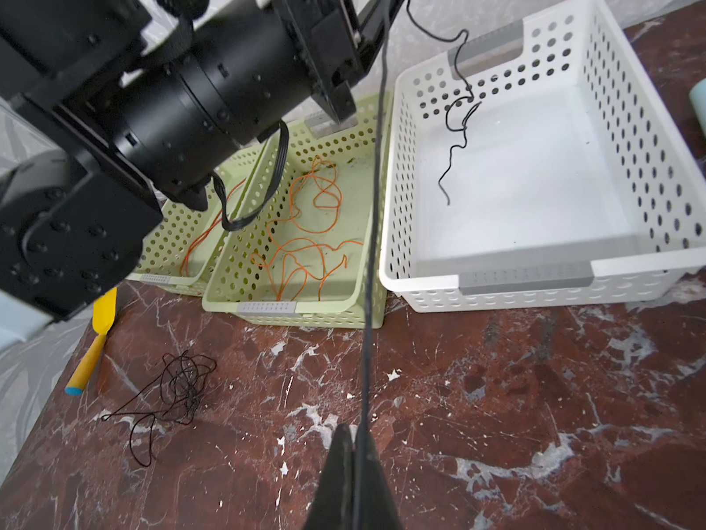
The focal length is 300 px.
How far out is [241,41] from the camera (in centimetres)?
15.1

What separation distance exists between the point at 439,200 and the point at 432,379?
0.197m

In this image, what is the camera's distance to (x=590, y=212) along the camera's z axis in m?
0.283

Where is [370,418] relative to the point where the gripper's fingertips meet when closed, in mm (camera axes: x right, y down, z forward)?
(20, 88, 193)

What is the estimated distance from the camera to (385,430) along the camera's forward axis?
0.276 metres

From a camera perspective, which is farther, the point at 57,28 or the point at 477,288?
the point at 477,288

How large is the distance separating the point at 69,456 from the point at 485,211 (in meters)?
0.697

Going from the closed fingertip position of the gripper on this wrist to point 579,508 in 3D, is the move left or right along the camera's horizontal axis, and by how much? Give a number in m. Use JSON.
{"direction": "right", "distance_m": 0.154}

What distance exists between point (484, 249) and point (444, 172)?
0.121 m

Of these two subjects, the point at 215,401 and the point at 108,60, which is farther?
the point at 215,401

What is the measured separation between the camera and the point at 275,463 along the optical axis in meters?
0.308

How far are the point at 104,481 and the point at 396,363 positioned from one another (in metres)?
0.440

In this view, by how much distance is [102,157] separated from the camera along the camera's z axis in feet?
0.463

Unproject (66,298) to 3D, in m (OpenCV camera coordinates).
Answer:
(-0.150, 0.016, 0.153)

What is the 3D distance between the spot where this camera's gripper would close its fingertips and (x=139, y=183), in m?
0.158

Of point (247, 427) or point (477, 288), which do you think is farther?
point (247, 427)

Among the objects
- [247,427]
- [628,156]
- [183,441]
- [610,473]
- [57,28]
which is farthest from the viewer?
[183,441]

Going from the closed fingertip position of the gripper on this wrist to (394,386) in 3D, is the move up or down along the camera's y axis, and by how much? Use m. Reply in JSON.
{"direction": "down", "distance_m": 0.060}

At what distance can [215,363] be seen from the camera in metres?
0.411

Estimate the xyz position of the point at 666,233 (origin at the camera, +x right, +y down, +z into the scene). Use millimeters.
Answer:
(227, -21, 220)

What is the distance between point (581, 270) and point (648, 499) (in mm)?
142

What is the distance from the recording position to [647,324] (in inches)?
9.06

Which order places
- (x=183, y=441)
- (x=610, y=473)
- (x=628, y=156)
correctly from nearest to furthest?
1. (x=610, y=473)
2. (x=628, y=156)
3. (x=183, y=441)

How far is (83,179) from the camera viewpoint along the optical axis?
137 millimetres

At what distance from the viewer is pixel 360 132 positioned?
0.443 metres

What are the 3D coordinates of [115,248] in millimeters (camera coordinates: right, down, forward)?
(-124, -8, 154)

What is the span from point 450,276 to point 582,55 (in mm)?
308
